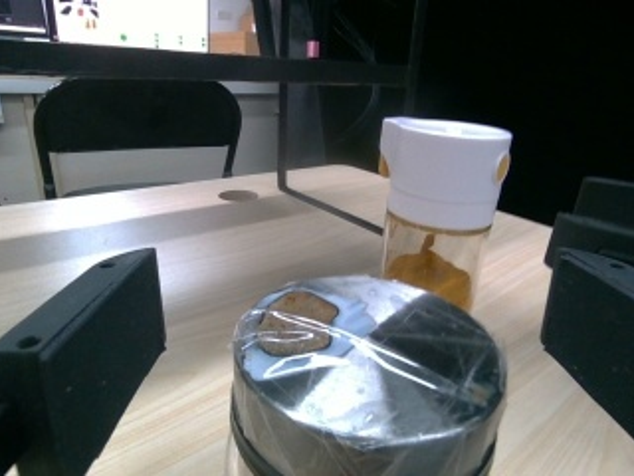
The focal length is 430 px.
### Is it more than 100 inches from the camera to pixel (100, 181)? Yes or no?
no

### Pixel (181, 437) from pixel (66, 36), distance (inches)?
73.3

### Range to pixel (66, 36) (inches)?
63.4

